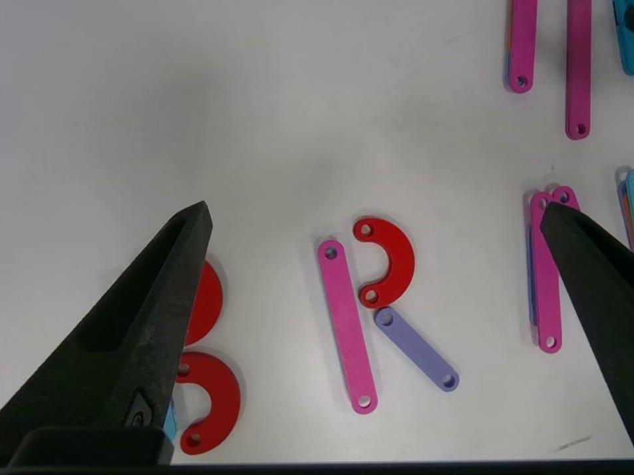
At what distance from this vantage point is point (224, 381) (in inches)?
12.16

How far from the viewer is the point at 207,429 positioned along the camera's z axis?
0.306 meters

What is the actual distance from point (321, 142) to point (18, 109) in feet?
0.694

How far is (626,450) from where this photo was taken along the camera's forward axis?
0.345 metres

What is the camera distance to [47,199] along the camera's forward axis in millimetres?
306

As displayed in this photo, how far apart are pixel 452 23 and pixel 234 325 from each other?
293mm

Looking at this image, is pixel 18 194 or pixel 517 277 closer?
pixel 18 194

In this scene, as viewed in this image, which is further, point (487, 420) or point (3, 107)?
point (487, 420)

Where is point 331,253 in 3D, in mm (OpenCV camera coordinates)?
(11, 11, 318)

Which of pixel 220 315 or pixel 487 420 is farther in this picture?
pixel 487 420

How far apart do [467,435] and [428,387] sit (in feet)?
0.170

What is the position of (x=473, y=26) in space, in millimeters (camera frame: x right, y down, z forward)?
(129, -173, 338)

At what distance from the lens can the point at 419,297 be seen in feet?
1.081

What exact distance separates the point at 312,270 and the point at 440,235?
0.342ft

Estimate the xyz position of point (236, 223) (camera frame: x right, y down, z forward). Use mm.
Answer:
(-58, -10, 317)

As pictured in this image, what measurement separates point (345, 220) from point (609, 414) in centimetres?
28.1

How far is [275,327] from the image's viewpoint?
1.046 ft

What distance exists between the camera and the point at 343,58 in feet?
1.072

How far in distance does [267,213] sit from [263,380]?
4.85 inches

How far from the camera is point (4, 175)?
30.4cm

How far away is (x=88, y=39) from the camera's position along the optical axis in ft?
1.021
